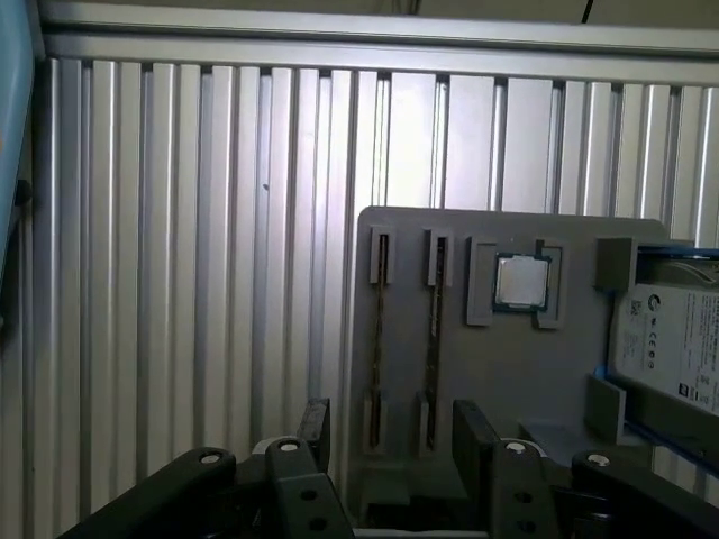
### the square silver processor chip how wide
Use centimetres. Return JSON.
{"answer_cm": 3.2}

